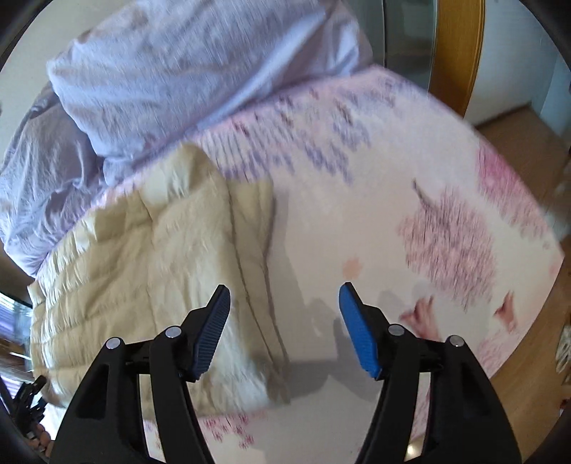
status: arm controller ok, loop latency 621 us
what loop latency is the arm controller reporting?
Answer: The arm controller reports a loop latency of 621 us.
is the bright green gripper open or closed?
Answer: The gripper is black, not bright green, and its fingers are spread open.
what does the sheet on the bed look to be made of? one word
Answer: Fabric
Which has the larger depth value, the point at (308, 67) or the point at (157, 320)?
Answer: the point at (308, 67)
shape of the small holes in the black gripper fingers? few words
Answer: small and round
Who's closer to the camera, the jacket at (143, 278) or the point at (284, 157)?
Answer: the jacket at (143, 278)
